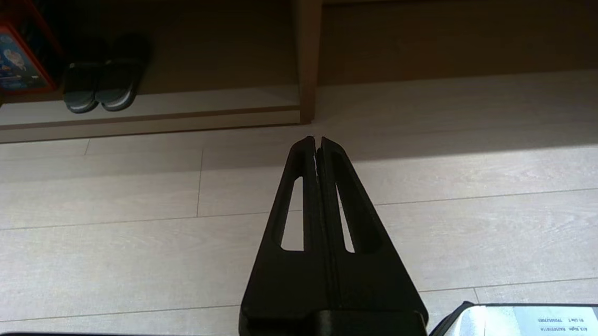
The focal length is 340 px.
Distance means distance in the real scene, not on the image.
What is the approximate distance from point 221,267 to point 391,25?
0.924 m

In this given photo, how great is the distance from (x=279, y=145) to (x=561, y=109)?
30.50 inches

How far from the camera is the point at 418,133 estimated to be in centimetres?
90.5

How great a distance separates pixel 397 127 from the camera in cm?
91.5

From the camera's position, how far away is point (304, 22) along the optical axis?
0.668m

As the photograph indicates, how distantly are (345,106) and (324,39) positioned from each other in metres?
0.280

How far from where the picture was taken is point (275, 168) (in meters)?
0.847

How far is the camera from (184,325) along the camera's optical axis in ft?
2.146

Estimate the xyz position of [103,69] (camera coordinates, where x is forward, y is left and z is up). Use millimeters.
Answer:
(877, 516, 262)

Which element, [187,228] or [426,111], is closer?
[187,228]

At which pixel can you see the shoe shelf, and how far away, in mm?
[306, 43], 711 mm

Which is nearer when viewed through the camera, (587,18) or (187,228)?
(187,228)

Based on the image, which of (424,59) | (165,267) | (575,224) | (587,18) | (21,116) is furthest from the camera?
(587,18)

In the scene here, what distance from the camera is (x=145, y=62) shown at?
0.922 meters

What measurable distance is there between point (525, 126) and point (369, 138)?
0.417 meters

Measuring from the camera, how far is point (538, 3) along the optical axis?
46.64 inches

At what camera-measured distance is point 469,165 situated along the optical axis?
33.61 inches

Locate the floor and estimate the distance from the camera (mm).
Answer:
(106, 233), 752 mm

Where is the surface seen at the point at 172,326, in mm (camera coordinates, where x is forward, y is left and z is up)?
(653, 245, -307)
